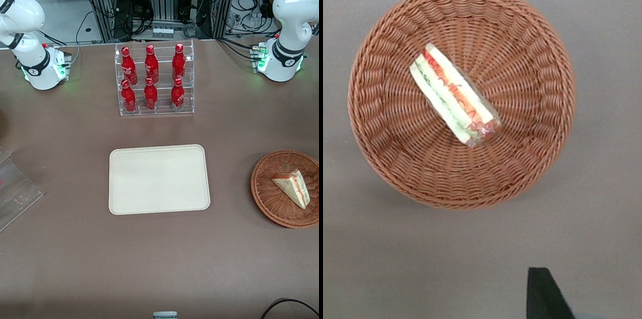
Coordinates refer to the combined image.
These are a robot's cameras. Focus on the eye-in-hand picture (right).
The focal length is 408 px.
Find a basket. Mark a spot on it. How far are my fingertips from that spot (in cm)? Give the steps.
Where the fingertips would meet: pixel (410, 273), depth ≈ 16.3 cm
Basket: pixel (386, 137), depth ≈ 57.5 cm
Ahead = object depth - fingertip depth = 57.5 - 16.3 = 41.2 cm
Right of the fingertips ≈ -6.5 cm
Down from the fingertips ≈ -5.9 cm
Distance = √(ahead² + right² + down²) = √(41.2² + (-6.5)² + (-5.9)²) = 42.1 cm
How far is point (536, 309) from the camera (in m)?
0.132
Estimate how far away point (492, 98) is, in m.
0.565
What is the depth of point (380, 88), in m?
0.564
